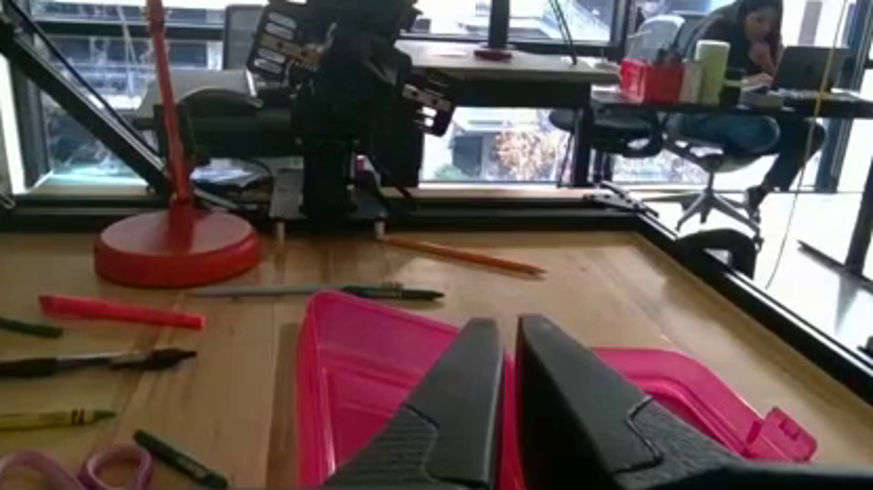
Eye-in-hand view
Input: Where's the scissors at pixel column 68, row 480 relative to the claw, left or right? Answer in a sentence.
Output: Horizontally, the scissors at pixel column 68, row 480 is offset from the gripper to the left.
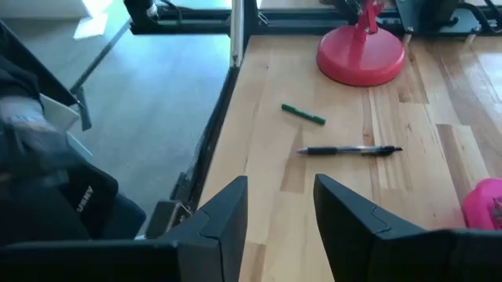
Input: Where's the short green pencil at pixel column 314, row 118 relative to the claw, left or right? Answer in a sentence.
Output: Horizontally, the short green pencil at pixel column 314, row 118 is offset from the gripper to the right.
